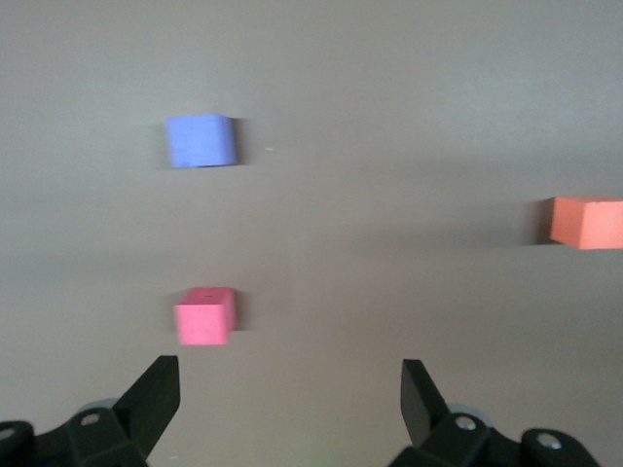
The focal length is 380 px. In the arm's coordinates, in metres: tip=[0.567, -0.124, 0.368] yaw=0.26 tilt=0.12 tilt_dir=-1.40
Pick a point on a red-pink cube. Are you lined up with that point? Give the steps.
Red-pink cube: at (206, 310)
Spot straight below the gripper: (309, 228)
Offset right in the picture ≈ -0.137 m
Offset up in the picture ≈ -0.099 m
Picture right, in the arm's axes = (cos(yaw), sin(yaw)) = (cos(0.26), sin(0.26)) = (0.966, 0.257)
Picture up, in the arm's axes = (-sin(yaw), cos(yaw)) = (-0.257, 0.966)
Move = offset right * picture right + offset up * picture up = -0.137 * (0.966, 0.257) + (-0.099) * (-0.257, 0.966) = (-0.107, -0.131) m
New position = tip + move = (0.567, -0.124) + (-0.107, -0.131) = (0.460, -0.255) m
Length of the move = sqrt((-0.107)^2 + (-0.131)^2) = 0.169 m
Lined up (within 0.02 m)? 0.169 >= 0.02, so no
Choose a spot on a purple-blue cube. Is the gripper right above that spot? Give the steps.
Purple-blue cube: at (200, 138)
Spot straight below the gripper: (309, 228)
Offset right in the picture ≈ -0.126 m
Offset up in the picture ≈ 0.121 m
Picture right, in the arm's axes = (cos(yaw), sin(yaw)) = (cos(0.26), sin(0.26)) = (0.966, 0.257)
Picture up, in the arm's axes = (-sin(yaw), cos(yaw)) = (-0.257, 0.966)
Move = offset right * picture right + offset up * picture up = -0.126 * (0.966, 0.257) + 0.121 * (-0.257, 0.966) = (-0.153, 0.085) m
New position = tip + move = (0.567, -0.124) + (-0.153, 0.085) = (0.414, -0.039) m
Length of the move = sqrt((-0.153)^2 + 0.085^2) = 0.175 m
Lined up (within 0.02 m)? 0.175 >= 0.02, so no
